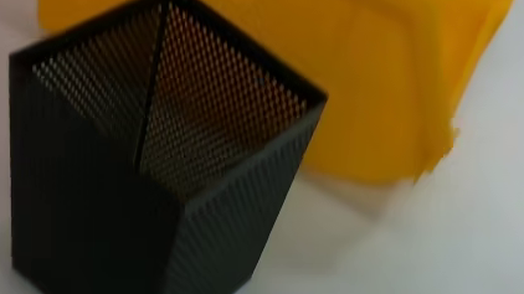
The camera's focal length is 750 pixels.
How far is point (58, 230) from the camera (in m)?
0.260
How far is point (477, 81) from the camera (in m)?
0.461
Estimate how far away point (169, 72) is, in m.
0.288
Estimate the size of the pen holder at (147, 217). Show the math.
True size ≈ 12.7 cm
Edges: (27, 278), (248, 38)
Apparent size = sqrt((248 - 27)^2 + (278 - 38)^2) = 326 px
